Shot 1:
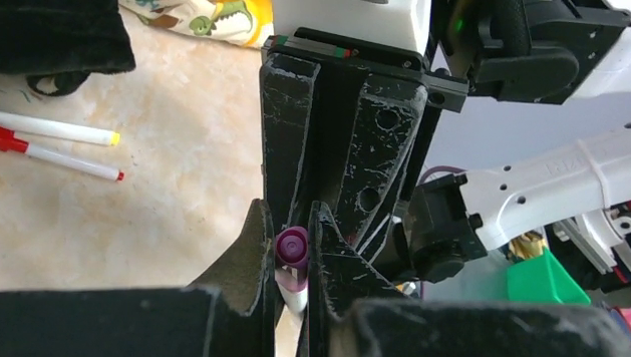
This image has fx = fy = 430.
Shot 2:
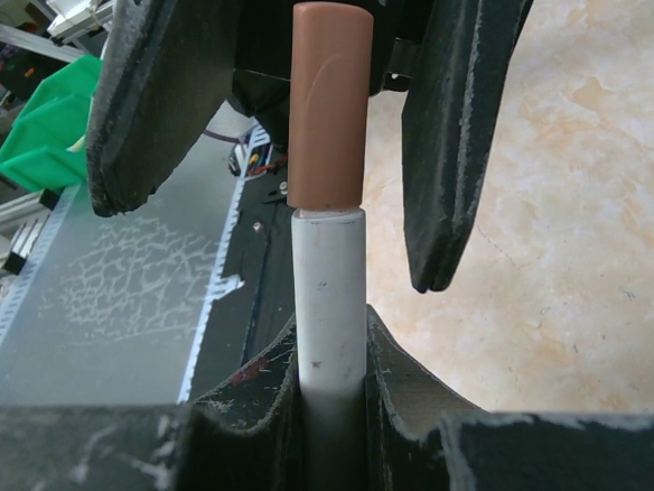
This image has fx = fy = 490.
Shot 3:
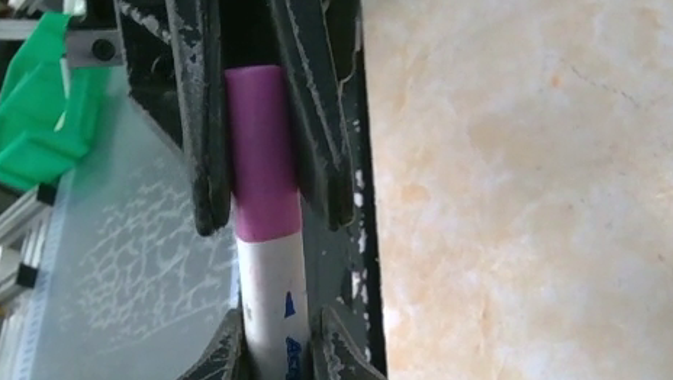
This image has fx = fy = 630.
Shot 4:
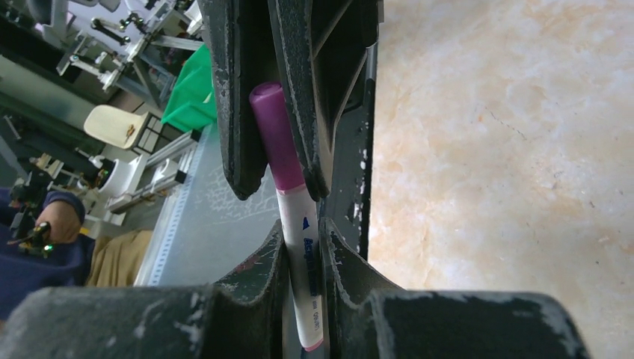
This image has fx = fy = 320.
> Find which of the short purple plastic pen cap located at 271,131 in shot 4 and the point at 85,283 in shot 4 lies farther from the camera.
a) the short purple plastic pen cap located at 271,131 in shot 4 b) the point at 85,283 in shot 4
b
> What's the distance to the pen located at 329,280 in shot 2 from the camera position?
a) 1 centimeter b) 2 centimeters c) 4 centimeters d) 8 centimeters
d
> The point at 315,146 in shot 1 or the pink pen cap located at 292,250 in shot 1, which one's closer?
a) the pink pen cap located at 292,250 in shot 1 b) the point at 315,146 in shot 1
a
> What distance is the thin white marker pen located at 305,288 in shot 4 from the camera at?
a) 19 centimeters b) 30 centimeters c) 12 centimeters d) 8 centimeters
c
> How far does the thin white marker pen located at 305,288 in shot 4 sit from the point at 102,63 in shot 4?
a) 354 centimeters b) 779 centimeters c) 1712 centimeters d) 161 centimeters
a
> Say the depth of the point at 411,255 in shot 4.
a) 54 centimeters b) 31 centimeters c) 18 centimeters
b
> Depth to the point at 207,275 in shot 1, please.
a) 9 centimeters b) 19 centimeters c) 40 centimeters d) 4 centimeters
a
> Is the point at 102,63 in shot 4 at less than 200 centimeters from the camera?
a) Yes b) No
b
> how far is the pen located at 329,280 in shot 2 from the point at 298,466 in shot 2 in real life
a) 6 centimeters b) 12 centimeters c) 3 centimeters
c
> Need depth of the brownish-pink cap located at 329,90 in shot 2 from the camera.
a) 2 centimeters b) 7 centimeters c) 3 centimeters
b
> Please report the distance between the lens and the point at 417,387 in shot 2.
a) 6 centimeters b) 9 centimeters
b
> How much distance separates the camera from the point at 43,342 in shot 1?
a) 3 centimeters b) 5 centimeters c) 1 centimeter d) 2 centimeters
a
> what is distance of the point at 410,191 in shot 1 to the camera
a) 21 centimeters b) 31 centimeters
a
